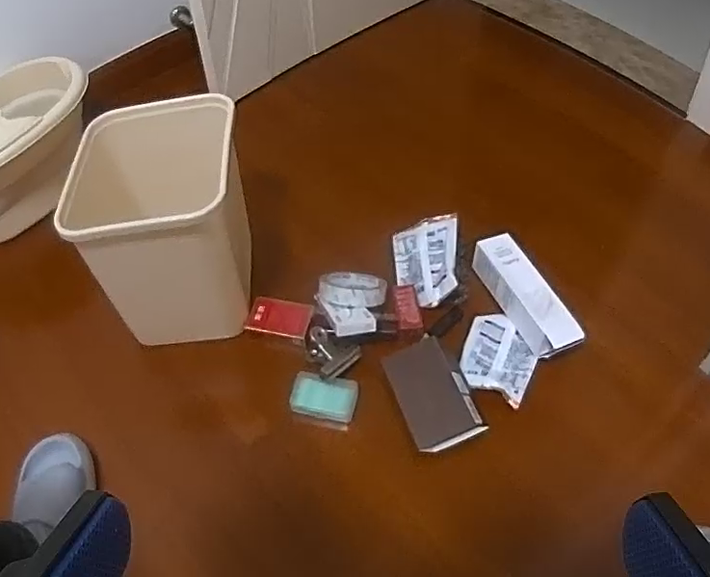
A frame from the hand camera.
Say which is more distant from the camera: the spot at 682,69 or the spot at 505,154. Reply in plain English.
The spot at 682,69 is deeper.
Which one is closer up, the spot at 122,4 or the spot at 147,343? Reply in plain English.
Going with the spot at 147,343.
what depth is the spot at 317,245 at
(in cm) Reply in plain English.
About 94.5 cm from the camera.
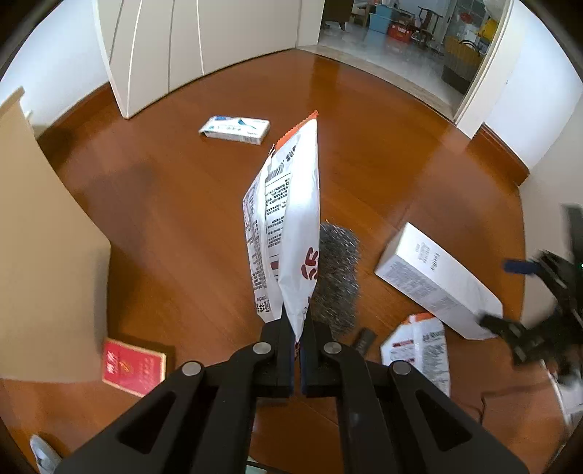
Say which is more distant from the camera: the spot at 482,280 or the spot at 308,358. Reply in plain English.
The spot at 482,280 is deeper.
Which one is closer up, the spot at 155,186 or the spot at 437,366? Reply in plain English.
Going with the spot at 437,366.
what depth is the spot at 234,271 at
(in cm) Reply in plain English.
About 25.7 cm from the camera.
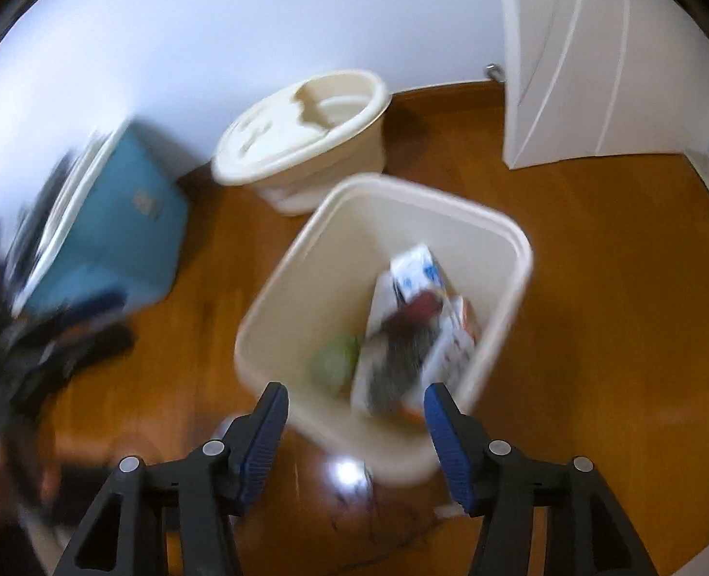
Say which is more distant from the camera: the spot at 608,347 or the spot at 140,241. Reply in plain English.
The spot at 140,241 is deeper.
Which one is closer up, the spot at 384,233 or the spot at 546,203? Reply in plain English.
Going with the spot at 384,233.
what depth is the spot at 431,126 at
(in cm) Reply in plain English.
About 68.4 cm from the camera.
